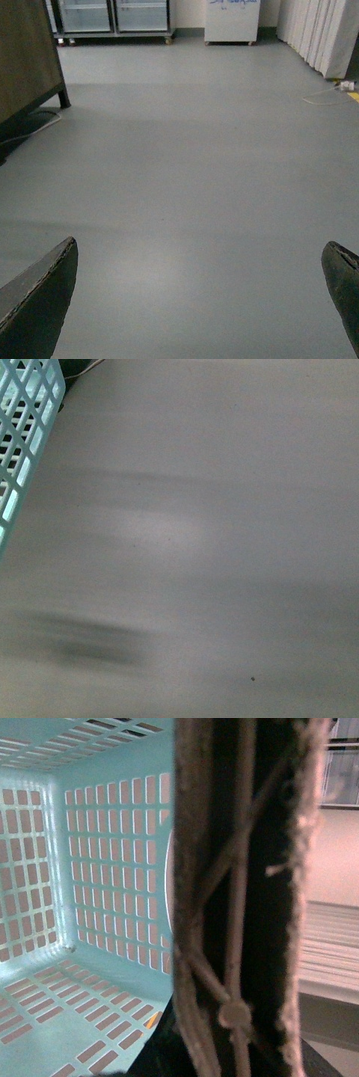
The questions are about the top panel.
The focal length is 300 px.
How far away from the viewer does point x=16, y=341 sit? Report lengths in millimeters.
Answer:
Looks like 67 mm.
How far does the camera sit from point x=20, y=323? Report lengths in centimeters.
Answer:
Roughly 6.8 cm.
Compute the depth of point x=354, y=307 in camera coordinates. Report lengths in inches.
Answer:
About 3.3 in.
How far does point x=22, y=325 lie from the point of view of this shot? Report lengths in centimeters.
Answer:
Looks like 6.9 cm.
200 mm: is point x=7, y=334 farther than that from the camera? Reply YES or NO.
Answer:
NO
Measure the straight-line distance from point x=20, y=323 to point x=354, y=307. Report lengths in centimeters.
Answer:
It comes to 8.8 cm.
